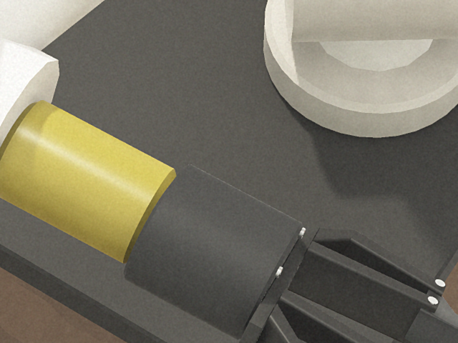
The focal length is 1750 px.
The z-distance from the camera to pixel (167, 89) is 109.9 centimeters.
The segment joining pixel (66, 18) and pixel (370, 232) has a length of 36.0 centimeters.
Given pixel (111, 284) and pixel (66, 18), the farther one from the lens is pixel (111, 284).
